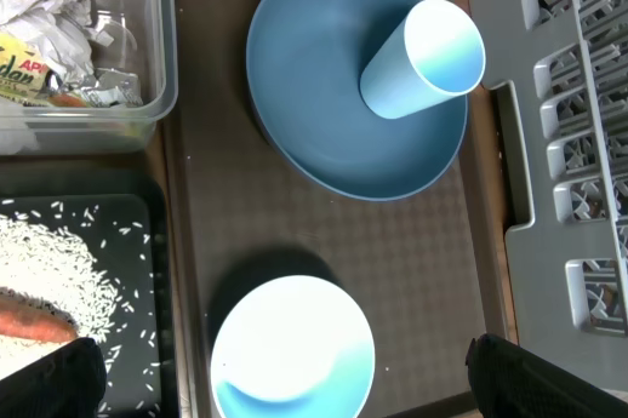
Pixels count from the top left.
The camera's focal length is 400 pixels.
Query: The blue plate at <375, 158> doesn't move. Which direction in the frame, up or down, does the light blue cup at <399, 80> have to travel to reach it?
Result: down
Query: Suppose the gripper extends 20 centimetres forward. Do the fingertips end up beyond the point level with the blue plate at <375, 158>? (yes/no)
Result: no
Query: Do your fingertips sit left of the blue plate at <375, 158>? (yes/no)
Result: yes
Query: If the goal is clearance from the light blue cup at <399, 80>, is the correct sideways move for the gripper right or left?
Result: left
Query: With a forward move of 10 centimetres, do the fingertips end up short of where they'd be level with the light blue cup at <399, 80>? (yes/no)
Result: yes
